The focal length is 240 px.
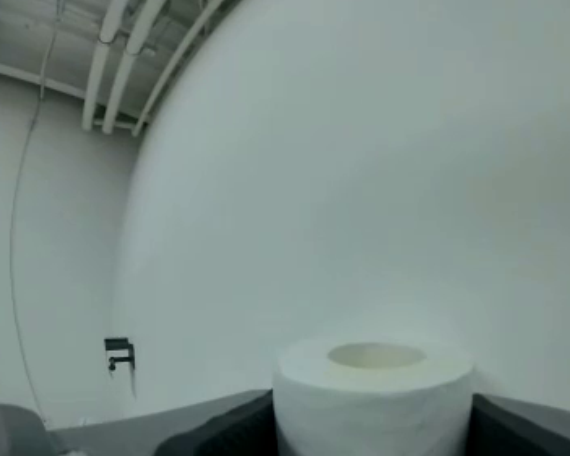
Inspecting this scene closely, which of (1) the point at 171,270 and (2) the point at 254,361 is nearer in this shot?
(2) the point at 254,361

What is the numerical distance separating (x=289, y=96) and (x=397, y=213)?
9.20 inches

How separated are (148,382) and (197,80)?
92.2cm

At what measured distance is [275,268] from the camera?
0.247 metres

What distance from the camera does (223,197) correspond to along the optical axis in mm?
382

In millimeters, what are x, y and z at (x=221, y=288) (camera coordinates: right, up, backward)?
(-85, -76, -327)

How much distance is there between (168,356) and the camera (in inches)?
18.62

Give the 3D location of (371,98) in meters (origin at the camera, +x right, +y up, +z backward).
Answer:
(0.070, 0.121, -0.207)

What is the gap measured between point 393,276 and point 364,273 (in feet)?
0.079

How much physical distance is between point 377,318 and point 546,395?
0.116 metres

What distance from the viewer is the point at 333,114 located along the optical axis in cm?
23.9

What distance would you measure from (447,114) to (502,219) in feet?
0.294

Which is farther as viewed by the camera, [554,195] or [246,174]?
[246,174]

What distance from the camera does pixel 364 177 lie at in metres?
0.189

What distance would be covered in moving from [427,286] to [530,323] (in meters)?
0.065

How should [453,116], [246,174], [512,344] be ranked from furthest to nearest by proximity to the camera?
1. [246,174]
2. [453,116]
3. [512,344]

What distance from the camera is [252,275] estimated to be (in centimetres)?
27.7

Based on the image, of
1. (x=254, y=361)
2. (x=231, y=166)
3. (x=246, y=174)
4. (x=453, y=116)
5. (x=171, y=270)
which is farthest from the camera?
(x=171, y=270)

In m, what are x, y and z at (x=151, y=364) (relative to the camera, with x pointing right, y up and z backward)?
(-0.362, -0.325, -0.573)

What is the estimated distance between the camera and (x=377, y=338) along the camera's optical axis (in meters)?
0.146

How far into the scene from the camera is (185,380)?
38.7cm

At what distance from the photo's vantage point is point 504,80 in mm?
119

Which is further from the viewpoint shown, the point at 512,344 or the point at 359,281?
the point at 359,281
